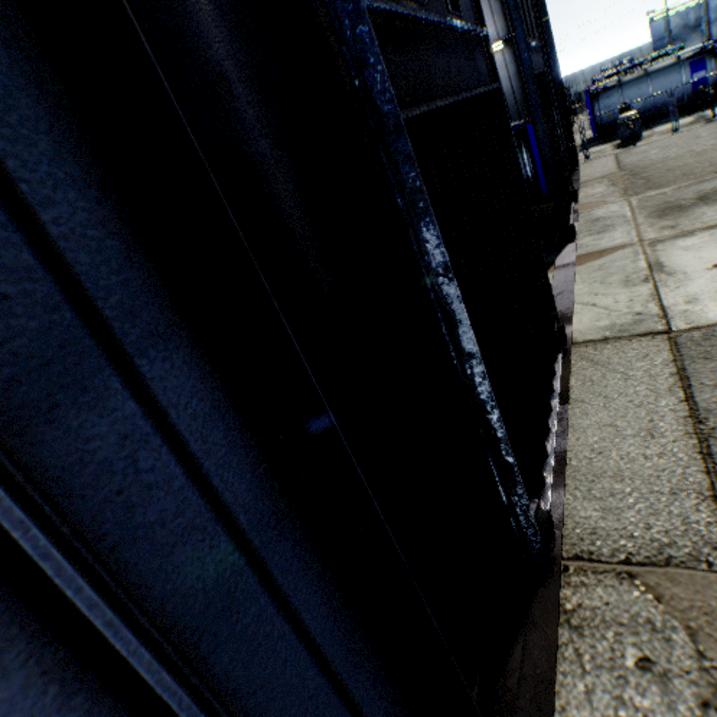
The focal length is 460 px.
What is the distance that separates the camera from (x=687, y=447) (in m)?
5.16

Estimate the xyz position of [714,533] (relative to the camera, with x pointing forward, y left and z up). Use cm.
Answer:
(424, -336, -163)

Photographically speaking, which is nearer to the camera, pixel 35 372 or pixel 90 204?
pixel 35 372

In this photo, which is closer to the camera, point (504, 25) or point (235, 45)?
point (235, 45)

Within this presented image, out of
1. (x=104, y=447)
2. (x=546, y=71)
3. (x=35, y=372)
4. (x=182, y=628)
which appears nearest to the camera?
(x=35, y=372)

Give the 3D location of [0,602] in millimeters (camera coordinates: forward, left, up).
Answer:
(1143, 829, -564)

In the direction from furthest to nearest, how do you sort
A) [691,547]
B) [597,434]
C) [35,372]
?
[597,434], [691,547], [35,372]

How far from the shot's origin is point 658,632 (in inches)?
148

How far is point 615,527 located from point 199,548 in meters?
4.59

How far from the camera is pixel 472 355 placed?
373cm

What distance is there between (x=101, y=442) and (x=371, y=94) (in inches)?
106

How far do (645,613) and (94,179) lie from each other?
4.94 metres

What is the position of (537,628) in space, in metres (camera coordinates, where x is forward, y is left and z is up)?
(4.15, -1.61, -2.40)

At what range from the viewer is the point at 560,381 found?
707cm

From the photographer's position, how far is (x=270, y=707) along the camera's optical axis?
1.77 meters

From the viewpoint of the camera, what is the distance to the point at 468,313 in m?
3.99

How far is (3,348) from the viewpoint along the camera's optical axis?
1.21 meters

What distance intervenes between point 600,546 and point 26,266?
517 centimetres

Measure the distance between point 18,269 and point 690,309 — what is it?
29.5 ft

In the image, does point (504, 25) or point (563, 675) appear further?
point (504, 25)

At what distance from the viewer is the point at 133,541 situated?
1421mm

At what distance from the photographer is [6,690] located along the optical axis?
3.72 feet

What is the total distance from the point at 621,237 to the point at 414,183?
10495 millimetres
